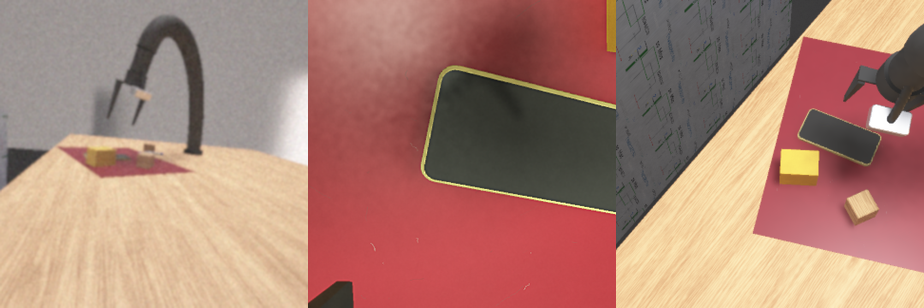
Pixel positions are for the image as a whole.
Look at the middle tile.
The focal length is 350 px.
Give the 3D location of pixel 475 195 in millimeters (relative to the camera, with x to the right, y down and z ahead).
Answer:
(9, 27, 225)

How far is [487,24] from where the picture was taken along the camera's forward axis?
0.627 feet

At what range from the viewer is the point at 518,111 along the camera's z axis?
19.9 cm

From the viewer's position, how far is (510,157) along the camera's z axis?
209 mm

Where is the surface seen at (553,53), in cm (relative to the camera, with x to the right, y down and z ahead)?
(5.3, -5.8, 19.7)

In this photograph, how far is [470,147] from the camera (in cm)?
20.6

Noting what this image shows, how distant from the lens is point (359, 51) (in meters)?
0.19

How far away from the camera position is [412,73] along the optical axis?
199 millimetres

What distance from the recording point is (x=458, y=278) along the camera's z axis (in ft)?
0.81

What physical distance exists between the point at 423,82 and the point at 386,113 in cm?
2.8

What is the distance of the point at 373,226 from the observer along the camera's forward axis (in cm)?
23.0
